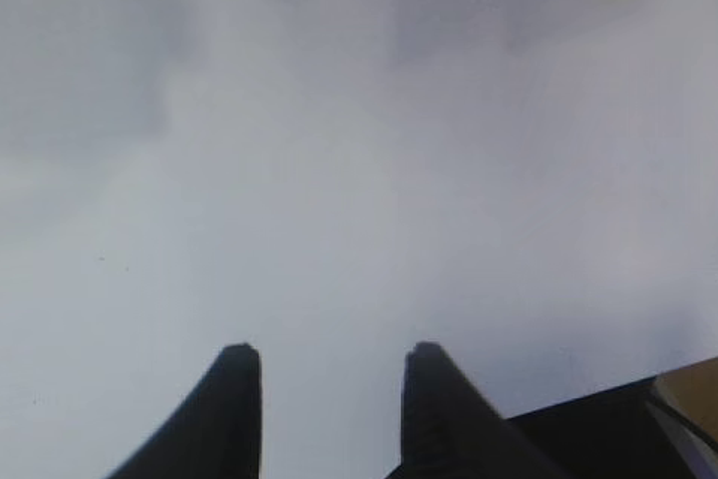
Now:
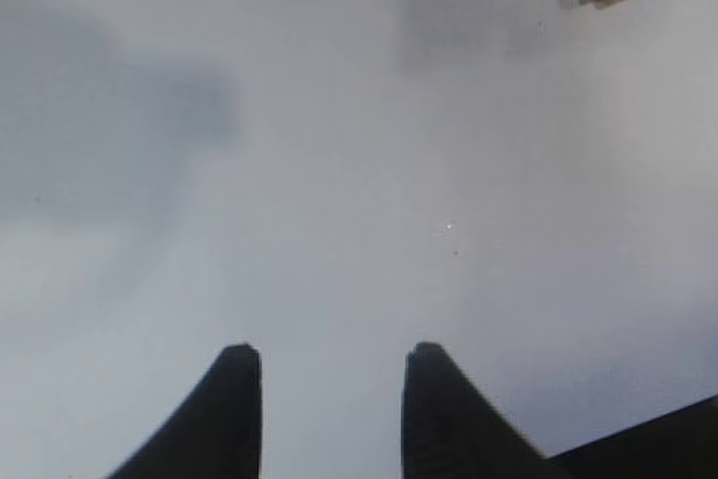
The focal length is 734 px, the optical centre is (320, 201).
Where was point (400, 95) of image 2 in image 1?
[406, 48]
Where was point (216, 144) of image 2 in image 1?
[213, 76]
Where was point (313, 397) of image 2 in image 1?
[282, 345]
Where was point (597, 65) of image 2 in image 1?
[600, 41]
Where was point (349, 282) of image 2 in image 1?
[332, 233]
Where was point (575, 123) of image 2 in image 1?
[571, 97]
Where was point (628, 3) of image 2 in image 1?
out of view
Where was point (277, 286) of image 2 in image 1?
[259, 230]
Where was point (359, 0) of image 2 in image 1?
out of view
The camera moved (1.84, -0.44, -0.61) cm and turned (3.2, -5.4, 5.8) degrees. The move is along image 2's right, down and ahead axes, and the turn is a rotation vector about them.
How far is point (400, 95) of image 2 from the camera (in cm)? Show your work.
Same point in image 1: (406, 48)
Lens distortion: small
Without the rotation = (406, 48) rotated by (-3.2, 5.4, -5.8) degrees = (462, 77)
Disparity in x = 462 - 400 = 62 px
Pixels from centre = 462 - 320 = 142 px
Depth = (focal length * move right - pixels from centre * move ahead) / disparity = (734 * 1.84 - 142 * (-0.61)) / 62 = (1350.56 - (-86.62)) / 62 = 1437.18 / 62 = 23.2 cm
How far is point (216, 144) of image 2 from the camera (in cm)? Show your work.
Same point in image 1: (213, 76)
Lens distortion: small
Without the rotation = (213, 76) rotated by (-3.2, 5.4, -5.8) degrees = (274, 127)
Disparity in x = 274 - 216 = 58 px
Pixels from centre = 274 - 320 = -46 px
Depth = (focal length * move right - pixels from centre * move ahead) / disparity = (734 * 1.84 - (-46) * (-0.61)) / 58 = (1350.56 - 28.06) / 58 = 1322.5 / 58 = 22.8 cm
